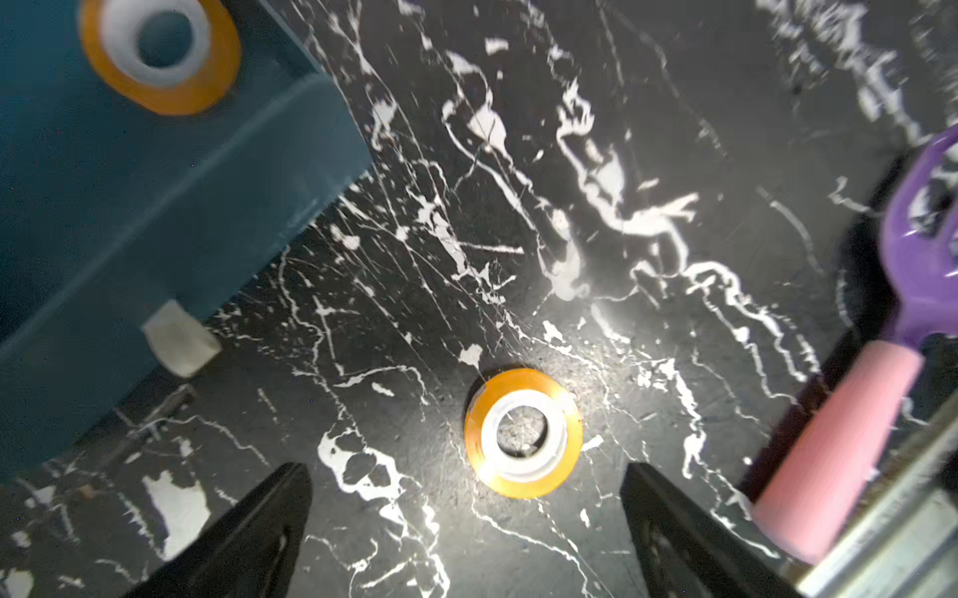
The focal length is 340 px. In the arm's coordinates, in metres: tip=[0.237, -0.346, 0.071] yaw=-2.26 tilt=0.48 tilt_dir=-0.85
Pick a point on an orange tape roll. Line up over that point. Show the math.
Orange tape roll: at (517, 476)
Where the gripper would land: (458, 407)
Error right in the picture ~ 0.026 m
Error up in the picture ~ -0.029 m
Picture right, in the arm's axes = (cos(yaw), sin(yaw)) = (cos(-2.26), sin(-2.26)) = (-0.636, -0.772)
Picture up, in the arm's axes = (-sin(yaw), cos(yaw)) = (0.772, -0.636)
Move = error right * picture right + error up * picture up = 0.026 * (-0.636, -0.772) + (-0.029) * (0.772, -0.636) = (-0.039, -0.002) m
Target = tip + move = (0.237, -0.346) + (-0.039, -0.002) = (0.198, -0.348) m
Distance to move = sqrt((-0.039)**2 + (-0.002)**2) = 0.039 m
Lined up already (within 0.02 m)? 0.039 >= 0.02, so no
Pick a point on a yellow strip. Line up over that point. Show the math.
Yellow strip: at (524, 378)
Where the gripper would land: (458, 407)
Error right in the picture ~ 0.030 m
Error up in the picture ~ 0.013 m
Picture right, in the arm's axes = (cos(yaw), sin(yaw)) = (cos(-2.26), sin(-2.26)) = (-0.636, -0.772)
Picture up, in the arm's axes = (-sin(yaw), cos(yaw)) = (0.772, -0.636)
Move = error right * picture right + error up * picture up = 0.030 * (-0.636, -0.772) + 0.013 * (0.772, -0.636) = (-0.009, -0.031) m
Target = tip + move = (0.237, -0.346) + (-0.009, -0.031) = (0.228, -0.377) m
Distance to move = sqrt((-0.009)**2 + (-0.031)**2) = 0.032 m
Lined up already (within 0.02 m)? 0.032 >= 0.02, so no
